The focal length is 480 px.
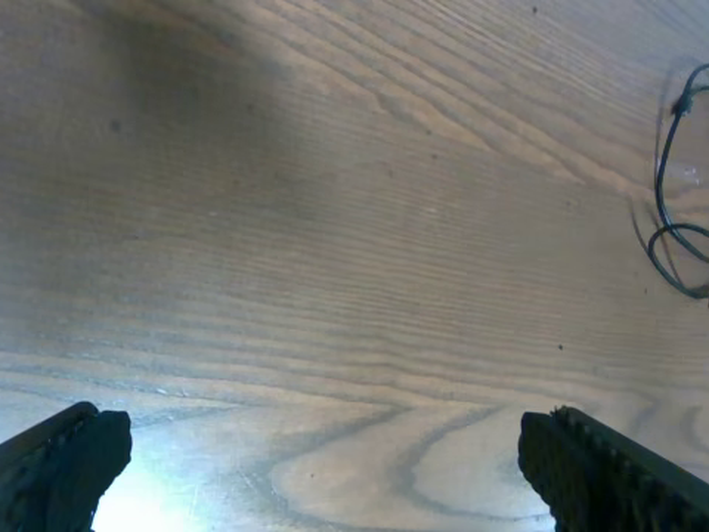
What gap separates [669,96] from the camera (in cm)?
48.4

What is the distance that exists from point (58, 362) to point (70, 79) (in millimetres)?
129

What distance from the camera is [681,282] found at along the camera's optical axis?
1.560 ft

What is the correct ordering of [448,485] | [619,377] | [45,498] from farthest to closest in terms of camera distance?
[619,377]
[448,485]
[45,498]

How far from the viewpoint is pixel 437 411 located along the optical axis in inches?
12.26

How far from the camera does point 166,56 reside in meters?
0.235

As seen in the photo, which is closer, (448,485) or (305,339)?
(305,339)

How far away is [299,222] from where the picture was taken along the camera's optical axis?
268 millimetres

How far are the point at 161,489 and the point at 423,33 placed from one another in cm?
31.3

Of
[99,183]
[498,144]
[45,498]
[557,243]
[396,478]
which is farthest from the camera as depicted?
[557,243]

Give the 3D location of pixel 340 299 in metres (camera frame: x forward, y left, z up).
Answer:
(0.279, 0.009, -0.019)

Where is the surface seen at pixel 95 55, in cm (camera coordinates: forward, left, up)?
(21.8, 12.2, 9.9)

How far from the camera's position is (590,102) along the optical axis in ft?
1.363

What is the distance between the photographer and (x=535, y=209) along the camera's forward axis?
371mm

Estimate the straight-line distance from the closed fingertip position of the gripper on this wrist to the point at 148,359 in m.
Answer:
0.158

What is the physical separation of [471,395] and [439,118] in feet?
0.615

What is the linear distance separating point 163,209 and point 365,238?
0.117 m

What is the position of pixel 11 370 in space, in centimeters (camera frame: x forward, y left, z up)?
(19.4, 14.6, -4.4)

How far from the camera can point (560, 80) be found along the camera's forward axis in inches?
15.63

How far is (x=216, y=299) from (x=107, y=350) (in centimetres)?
5.6

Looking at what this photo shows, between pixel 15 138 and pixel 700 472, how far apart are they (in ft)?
1.988

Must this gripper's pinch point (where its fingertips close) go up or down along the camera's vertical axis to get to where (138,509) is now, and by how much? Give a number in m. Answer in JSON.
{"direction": "down", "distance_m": 0.079}

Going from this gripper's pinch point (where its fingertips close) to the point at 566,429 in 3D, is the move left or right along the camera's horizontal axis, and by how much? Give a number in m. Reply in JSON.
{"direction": "right", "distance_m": 0.047}

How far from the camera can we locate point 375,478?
28.4cm

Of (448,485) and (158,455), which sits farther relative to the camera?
(448,485)

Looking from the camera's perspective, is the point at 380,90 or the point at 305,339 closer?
the point at 305,339

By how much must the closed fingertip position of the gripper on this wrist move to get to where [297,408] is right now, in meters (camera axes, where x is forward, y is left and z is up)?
(0.166, 0.025, -0.044)
